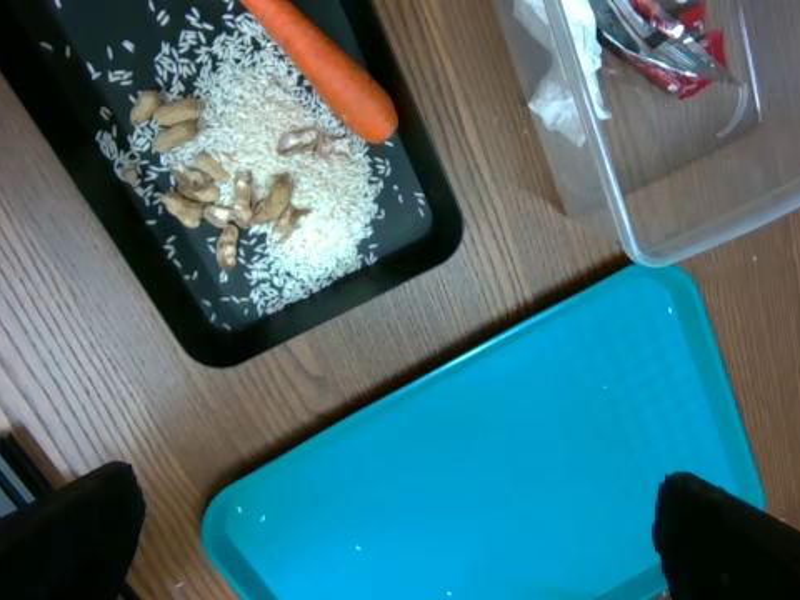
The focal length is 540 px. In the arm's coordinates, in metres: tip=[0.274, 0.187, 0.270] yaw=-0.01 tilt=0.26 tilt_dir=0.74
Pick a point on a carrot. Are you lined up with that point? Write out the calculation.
Carrot: pixel (355, 97)
Going straight down, the gripper lands at: (319, 240)
Error right in the image ≈ 0.022 m
Error up in the image ≈ 0.086 m
Image right, in the arm's axes = (cos(yaw), sin(yaw)) = (cos(-0.01), sin(-0.01)) = (1.000, -0.010)
Image up, in the arm's axes = (-sin(yaw), cos(yaw)) = (0.010, 1.000)
Move = error right × image right + error up × image up = 0.022 × (1.000, -0.010) + 0.086 × (0.010, 1.000) = (0.023, 0.086) m
Target = tip + move = (0.274, 0.187) + (0.023, 0.086) = (0.297, 0.273) m
Distance to move = √(0.023² + 0.086²) = 0.089 m
Lined up (within 0.02 m)? 0.089 ≥ 0.02, so no
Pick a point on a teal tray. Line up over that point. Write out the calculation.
Teal tray: pixel (474, 492)
Going straight down, the gripper lands at: (319, 240)
Error right in the image ≈ 0.116 m
Error up in the image ≈ -0.205 m
Image right, in the arm's axes = (cos(yaw), sin(yaw)) = (cos(-0.01), sin(-0.01)) = (1.000, -0.010)
Image up, in the arm's axes = (-sin(yaw), cos(yaw)) = (0.010, 1.000)
Move = error right × image right + error up × image up = 0.116 × (1.000, -0.010) + (-0.205) × (0.010, 1.000) = (0.114, -0.206) m
Target = tip + move = (0.274, 0.187) + (0.114, -0.206) = (0.388, -0.019) m
Distance to move = √(0.114² + (-0.206)²) = 0.235 m
Lined up before moving (within 0.02 m)? 0.235 ≥ 0.02, so no
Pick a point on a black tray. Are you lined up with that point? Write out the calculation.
Black tray: pixel (225, 334)
Going straight down, the gripper lands at: (319, 240)
Error right in the image ≈ -0.063 m
Error up in the image ≈ -0.062 m
Image right, in the arm's axes = (cos(yaw), sin(yaw)) = (cos(-0.01), sin(-0.01)) = (1.000, -0.010)
Image up, in the arm's axes = (-sin(yaw), cos(yaw)) = (0.010, 1.000)
Move = error right × image right + error up × image up = -0.063 × (1.000, -0.010) + (-0.062) × (0.010, 1.000) = (-0.064, -0.061) m
Target = tip + move = (0.274, 0.187) + (-0.064, -0.061) = (0.210, 0.126) m
Distance to move = √((-0.064)² + (-0.061)²) = 0.088 m
Lined up (within 0.02 m)? 0.088 ≥ 0.02, so no
